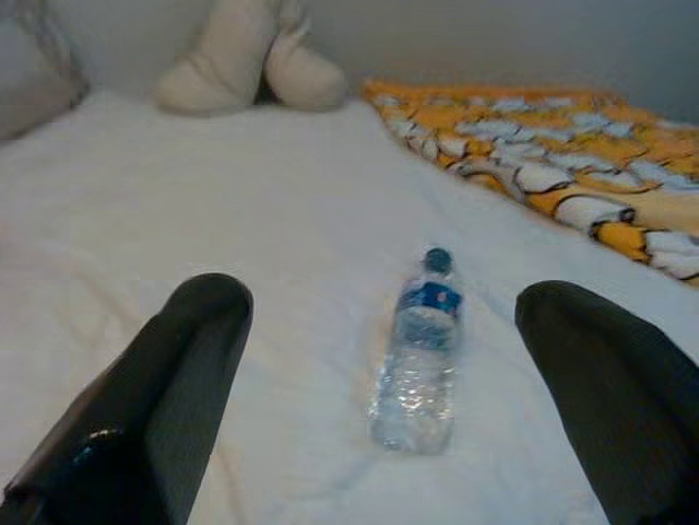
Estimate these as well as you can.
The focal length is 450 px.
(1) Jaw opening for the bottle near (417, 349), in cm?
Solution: Just about 6.1 centimeters.
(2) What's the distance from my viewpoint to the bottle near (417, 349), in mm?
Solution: Somewhere near 391 millimeters.
